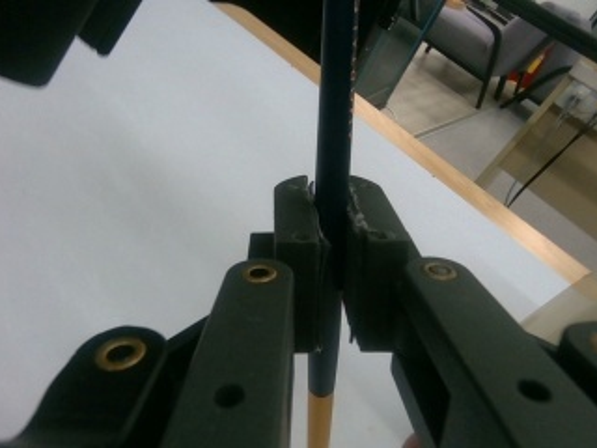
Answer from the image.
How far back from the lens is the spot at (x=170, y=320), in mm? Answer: 193
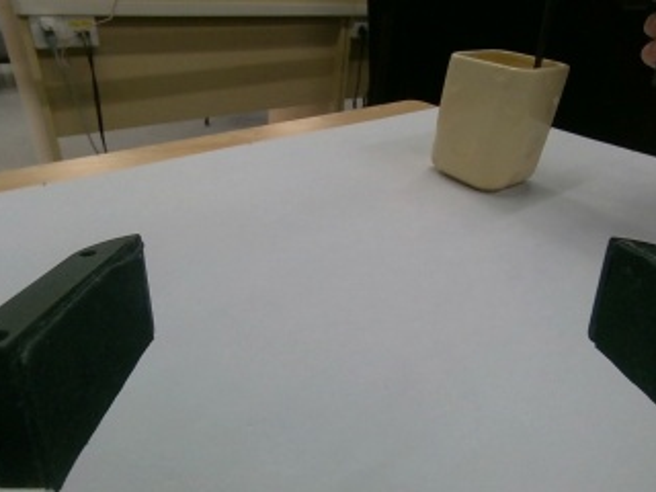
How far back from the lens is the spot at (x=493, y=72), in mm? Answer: 367
